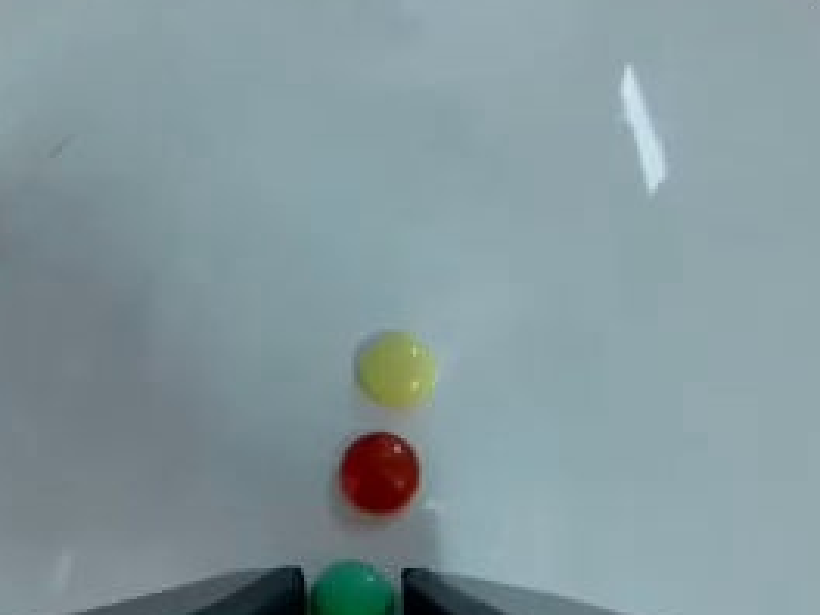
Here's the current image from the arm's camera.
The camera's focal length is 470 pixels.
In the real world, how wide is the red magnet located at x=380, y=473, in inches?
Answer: About 0.8 in.
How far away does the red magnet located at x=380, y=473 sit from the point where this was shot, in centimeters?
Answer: About 12.1 cm.
